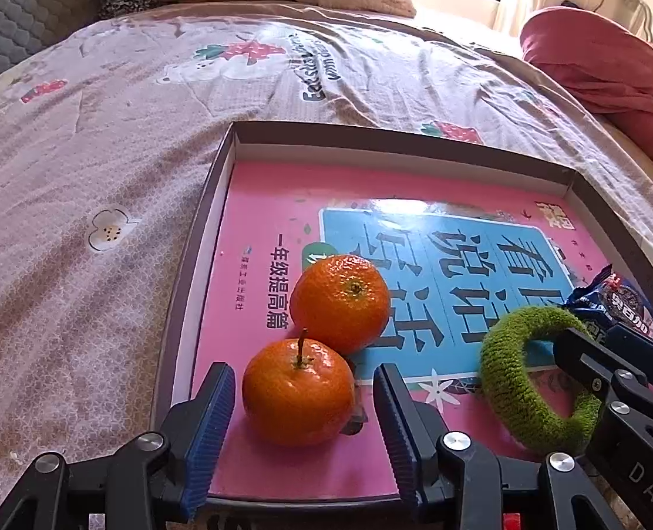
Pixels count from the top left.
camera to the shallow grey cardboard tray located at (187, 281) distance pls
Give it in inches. 6 in.
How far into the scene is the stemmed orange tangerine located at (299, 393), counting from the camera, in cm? 11 cm.
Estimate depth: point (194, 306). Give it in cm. 15 cm.
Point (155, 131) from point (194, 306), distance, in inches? 7 in.
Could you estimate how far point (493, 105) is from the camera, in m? 0.40 m.
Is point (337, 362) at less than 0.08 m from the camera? No.
